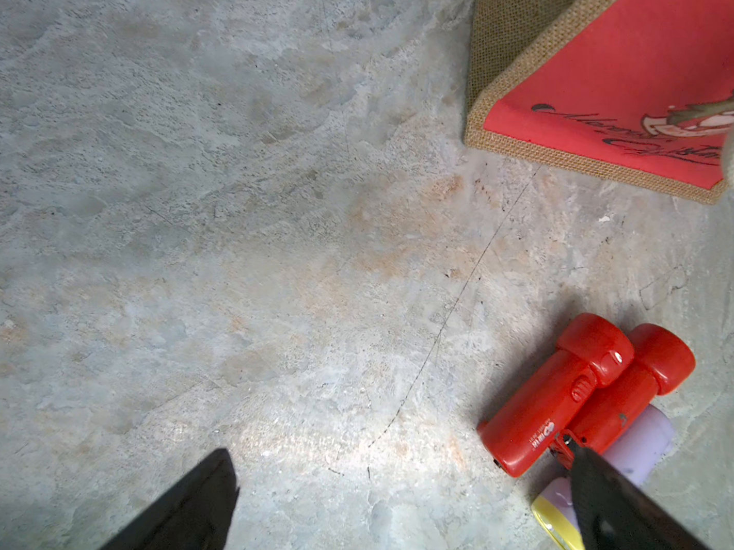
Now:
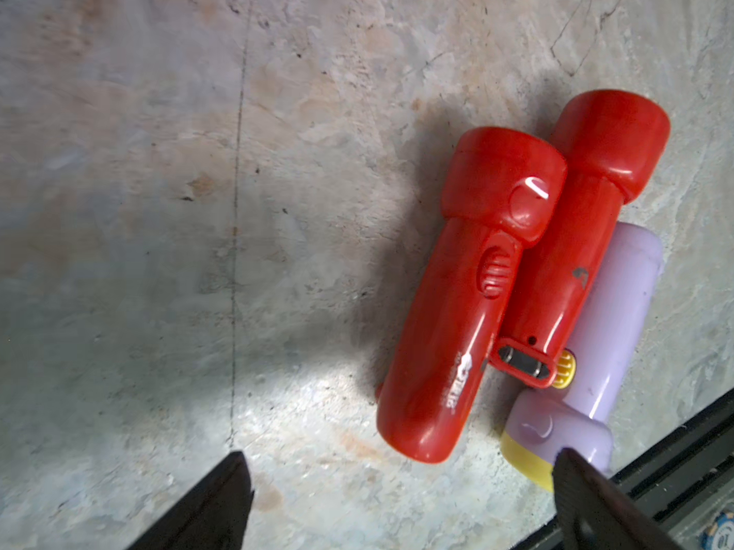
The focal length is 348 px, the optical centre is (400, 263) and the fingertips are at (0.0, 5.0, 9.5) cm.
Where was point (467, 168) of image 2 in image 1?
[581, 330]
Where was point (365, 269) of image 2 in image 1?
[503, 352]
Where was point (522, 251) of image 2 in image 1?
[596, 387]
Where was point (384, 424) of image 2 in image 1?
[489, 438]
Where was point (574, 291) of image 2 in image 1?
[615, 426]
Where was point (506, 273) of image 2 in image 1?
[586, 392]
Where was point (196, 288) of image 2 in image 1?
[429, 316]
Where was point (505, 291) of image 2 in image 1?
[580, 402]
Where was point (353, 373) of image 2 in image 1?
[473, 404]
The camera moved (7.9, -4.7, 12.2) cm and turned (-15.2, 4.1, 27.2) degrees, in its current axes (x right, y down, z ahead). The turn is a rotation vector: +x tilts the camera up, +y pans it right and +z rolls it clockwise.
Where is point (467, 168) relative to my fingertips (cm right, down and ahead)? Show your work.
Match in image 1: (581, 330)
Lens distortion: small
Corrected for the turn = (581, 330) rotated by (15.2, -4.1, -27.2) degrees = (543, 157)
Disparity in x = 543 - 467 = 76 px
Pixels from centre = 543 - 400 = 143 px
Depth = (focal length × move right - pixels from centre × move ahead) / disparity = (348 × 7.9 - 143 × 12.2) / 76 = (2749.2 - 1744.6) / 76 = 1004.6 / 76 = 13.2 cm
Right of the camera ≈ 2.6 cm
Down from the camera ≈ -3.4 cm
From the fingertips = (right, down, depth) - fingertips = (2.6, -3.4, 13.2) - (0.0, 5.0, 9.5) = (2.6, -8.4, 3.7) cm
Between the fingers? no
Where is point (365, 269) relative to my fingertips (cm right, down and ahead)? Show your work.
Match in image 1: (503, 352)
Lens distortion: small
Corrected for the turn = (503, 352) rotated by (15.2, -4.1, -27.2) degrees = (483, 211)
Disparity in x = 483 - 365 = 118 px
Pixels from centre = 483 - 400 = 83 px
Depth = (focal length × move right - pixels from centre × move ahead) / disparity = (348 × 7.9 - 83 × 12.2) / 118 = (2749.2 - 1012.6) / 118 = 1736.6 / 118 = 14.7 cm
Right of the camera = (x - centre x) × depth / focal length = (365 - 400) × 14.7 / 348 = -1.5 cm
Down from the camera = (y - centre y) × depth / focal length = (269 - 263) × 14.7 / 348 = 0.3 cm
From the fingertips = (right, down, depth) - fingertips = (-1.5, 0.3, 14.7) - (0.0, 5.0, 9.5) = (-1.5, -4.7, 5.2) cm
Between the fingers? no
